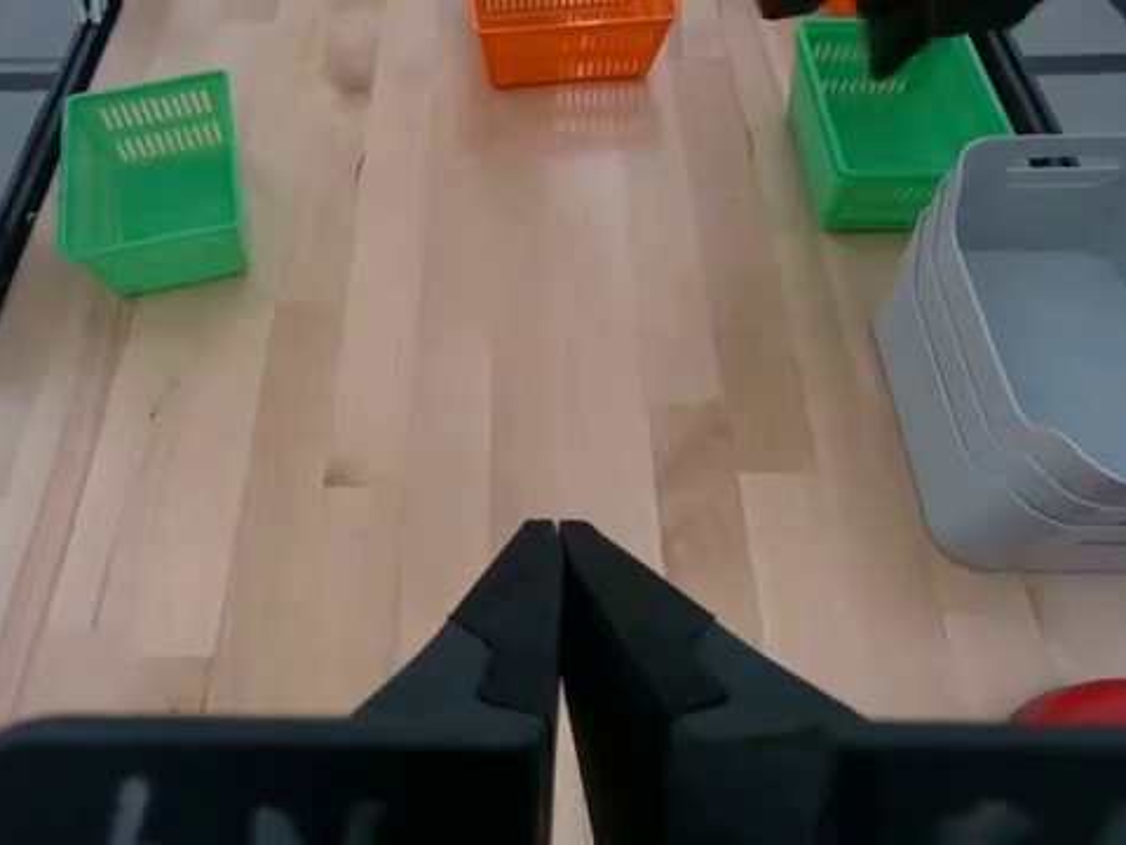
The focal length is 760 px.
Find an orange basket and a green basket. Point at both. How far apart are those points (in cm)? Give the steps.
Orange basket: pixel (552, 38), depth ≈ 57.1 cm
Green basket: pixel (148, 198), depth ≈ 55.3 cm
Difference in the image plane ≈ 32.3 cm
Depth difference = 57.1 - 55.3 = 1.8 cm
Total distance = √(difference in the image plane² + depth difference²) = √(32.3² + 1.8²) = 32.4 cm
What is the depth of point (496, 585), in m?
0.08
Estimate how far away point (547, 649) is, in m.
0.07
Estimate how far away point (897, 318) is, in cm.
44.9
